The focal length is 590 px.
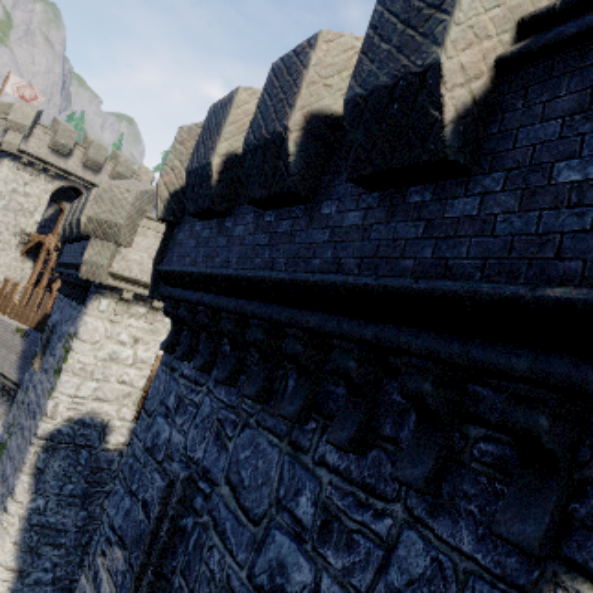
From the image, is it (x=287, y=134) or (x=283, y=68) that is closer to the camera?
(x=287, y=134)

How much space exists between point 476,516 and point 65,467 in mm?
18881

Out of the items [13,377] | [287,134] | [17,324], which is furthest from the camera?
[17,324]

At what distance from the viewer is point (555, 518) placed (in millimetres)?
3050

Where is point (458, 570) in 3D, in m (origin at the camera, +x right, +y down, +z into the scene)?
(1.01, 1.67, 3.67)

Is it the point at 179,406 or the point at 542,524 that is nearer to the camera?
the point at 542,524

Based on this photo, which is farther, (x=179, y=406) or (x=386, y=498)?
(x=179, y=406)

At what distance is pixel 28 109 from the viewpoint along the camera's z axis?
40.8 meters

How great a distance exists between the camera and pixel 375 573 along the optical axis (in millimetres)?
4345

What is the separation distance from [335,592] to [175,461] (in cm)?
412

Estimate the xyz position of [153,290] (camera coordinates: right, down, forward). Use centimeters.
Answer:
(-243, -16, 1106)

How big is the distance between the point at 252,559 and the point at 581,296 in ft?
14.5

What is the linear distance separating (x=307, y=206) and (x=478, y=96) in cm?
267

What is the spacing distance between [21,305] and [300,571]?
38.1 meters

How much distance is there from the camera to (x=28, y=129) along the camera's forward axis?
4086 centimetres

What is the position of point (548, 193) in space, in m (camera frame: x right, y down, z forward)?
(1.46, -0.60, 3.18)

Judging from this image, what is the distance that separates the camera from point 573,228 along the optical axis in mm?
2942

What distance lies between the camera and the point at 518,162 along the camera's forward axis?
3475mm

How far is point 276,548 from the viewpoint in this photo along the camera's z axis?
565 cm

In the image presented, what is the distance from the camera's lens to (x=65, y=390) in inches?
800

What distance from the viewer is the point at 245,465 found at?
22.1 ft

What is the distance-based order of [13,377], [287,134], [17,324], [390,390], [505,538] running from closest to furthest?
[505,538], [390,390], [287,134], [13,377], [17,324]

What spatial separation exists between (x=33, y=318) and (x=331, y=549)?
3577cm
